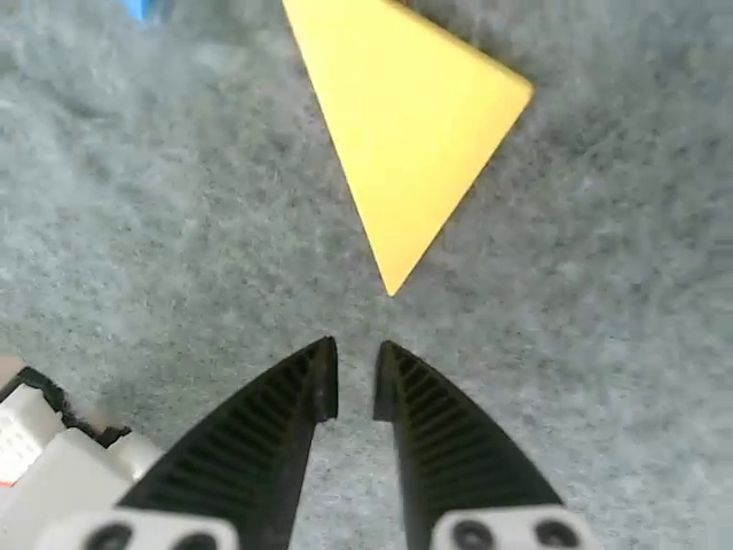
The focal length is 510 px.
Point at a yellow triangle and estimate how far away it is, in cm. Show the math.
Location: (418, 108)
Edges: (335, 149), (525, 80)
Span in pixels = √((525 - 335)² + (149 - 80)²) = 202 px
Actual span ≈ 5.1 cm
Distance from the camera = focal length · actual span / span in pixels = 510 · 5.1 / 202 = 12.9 cm
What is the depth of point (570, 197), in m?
0.141
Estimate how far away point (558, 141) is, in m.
0.133
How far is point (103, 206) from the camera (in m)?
0.170
